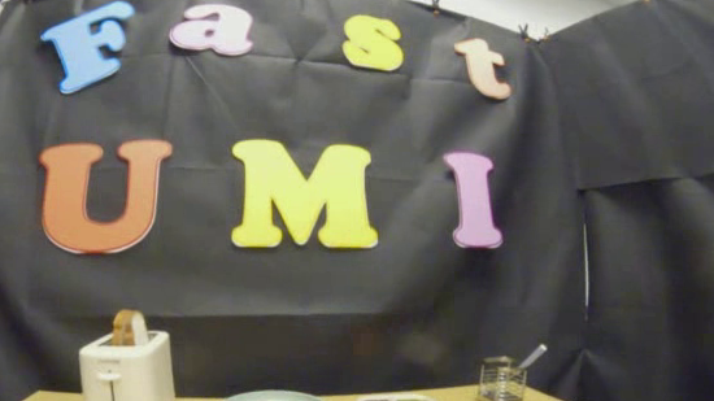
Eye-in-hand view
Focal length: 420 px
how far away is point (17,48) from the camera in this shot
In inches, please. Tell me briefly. The depth is 33.2 inches.
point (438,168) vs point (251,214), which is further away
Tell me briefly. Point (438,168) is the more distant one.
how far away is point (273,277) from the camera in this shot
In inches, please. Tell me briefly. Somewhere near 35.8 inches.
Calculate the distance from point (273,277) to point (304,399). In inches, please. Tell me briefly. Looks like 12.6 inches.
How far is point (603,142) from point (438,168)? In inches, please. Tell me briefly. It's about 24.0 inches.
